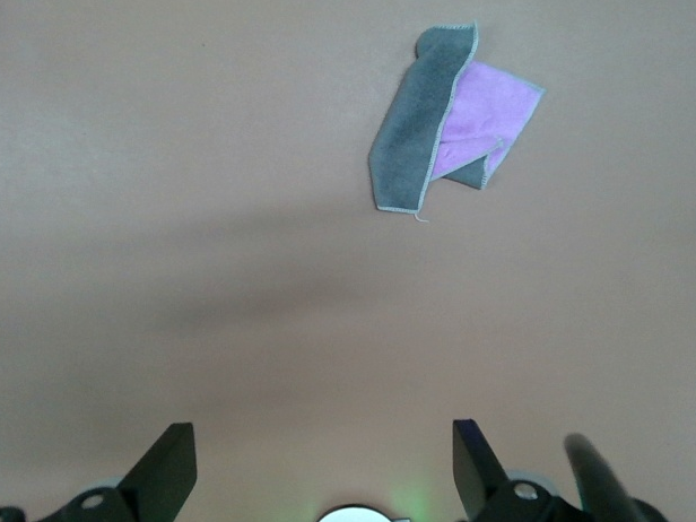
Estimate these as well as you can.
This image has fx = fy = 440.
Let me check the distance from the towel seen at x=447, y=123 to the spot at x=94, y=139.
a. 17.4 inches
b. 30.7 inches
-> a. 17.4 inches
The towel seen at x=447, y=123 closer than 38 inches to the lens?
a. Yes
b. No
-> a. Yes
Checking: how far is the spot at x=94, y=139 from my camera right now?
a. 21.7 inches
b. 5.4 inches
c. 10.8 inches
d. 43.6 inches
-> a. 21.7 inches
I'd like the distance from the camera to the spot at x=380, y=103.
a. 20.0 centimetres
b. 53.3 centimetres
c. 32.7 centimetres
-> b. 53.3 centimetres
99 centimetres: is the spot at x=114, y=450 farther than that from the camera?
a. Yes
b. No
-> b. No
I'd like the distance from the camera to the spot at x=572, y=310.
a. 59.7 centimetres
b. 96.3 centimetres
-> a. 59.7 centimetres
